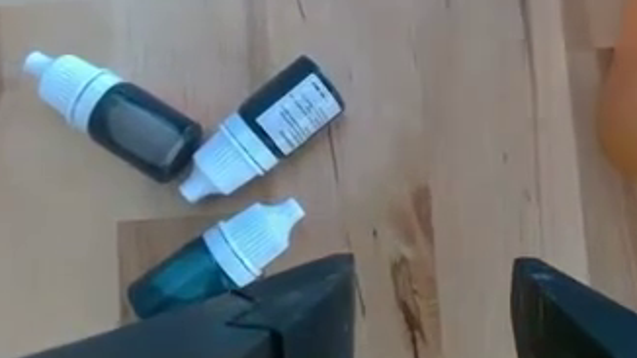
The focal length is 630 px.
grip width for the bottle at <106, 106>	1.6 cm.
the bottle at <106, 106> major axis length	5.1 cm.
